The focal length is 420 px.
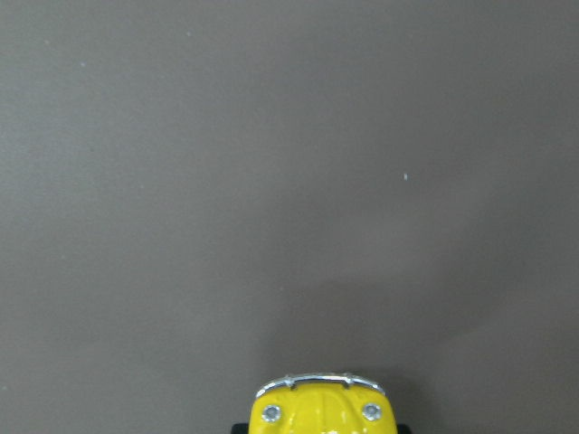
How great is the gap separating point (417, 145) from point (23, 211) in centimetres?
15.7

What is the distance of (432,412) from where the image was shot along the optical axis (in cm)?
16.2

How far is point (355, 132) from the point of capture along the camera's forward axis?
0.161 m

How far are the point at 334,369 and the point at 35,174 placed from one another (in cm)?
14.1

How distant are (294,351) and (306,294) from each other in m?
0.023

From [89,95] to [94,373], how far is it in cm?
11.1

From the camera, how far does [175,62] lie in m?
0.163

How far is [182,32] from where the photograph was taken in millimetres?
163

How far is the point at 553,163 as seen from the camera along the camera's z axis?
6.21 inches

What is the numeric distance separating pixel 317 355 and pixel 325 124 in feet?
0.294

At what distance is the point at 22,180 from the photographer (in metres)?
0.167

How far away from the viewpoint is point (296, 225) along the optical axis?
6.41 inches

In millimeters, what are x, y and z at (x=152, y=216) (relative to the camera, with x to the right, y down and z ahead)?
(-54, -1, 165)

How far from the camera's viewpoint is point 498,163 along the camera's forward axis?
15.9cm

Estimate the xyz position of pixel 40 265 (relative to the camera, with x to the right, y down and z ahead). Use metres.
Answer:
(-0.100, 0.019, 0.168)

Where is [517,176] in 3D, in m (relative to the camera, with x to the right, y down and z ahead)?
(0.086, -0.016, 0.159)

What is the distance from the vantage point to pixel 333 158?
0.161 metres

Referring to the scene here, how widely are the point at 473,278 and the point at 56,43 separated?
187 millimetres
